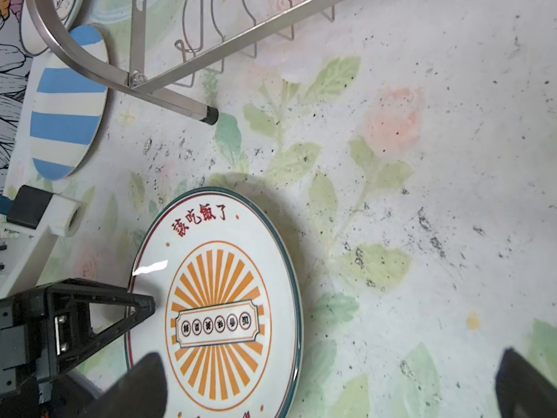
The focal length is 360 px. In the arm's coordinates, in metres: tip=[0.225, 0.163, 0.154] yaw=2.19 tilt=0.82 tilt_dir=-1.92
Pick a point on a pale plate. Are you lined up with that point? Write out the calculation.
Pale plate: pixel (212, 261)
Going straight down, the gripper lands at: (459, 292)
Offset right in the image ≈ -0.208 m
Offset up in the image ≈ 0.008 m
Image right, in the arm's axes = (cos(yaw), sin(yaw)) = (cos(2.19), sin(2.19)) = (-0.580, 0.814)
Image up, in the arm's axes = (-sin(yaw), cos(yaw)) = (-0.814, -0.580)
Move = offset right * image right + offset up * image up = -0.208 * (-0.580, 0.814) + 0.008 * (-0.814, -0.580) = (0.114, -0.174) m
New position = tip + move = (0.225, 0.163) + (0.114, -0.174) = (0.339, -0.011) m
Distance to move = sqrt(0.114^2 + (-0.174)^2) = 0.208 m
Lined up (within 0.02 m)? 0.208 >= 0.02, so no
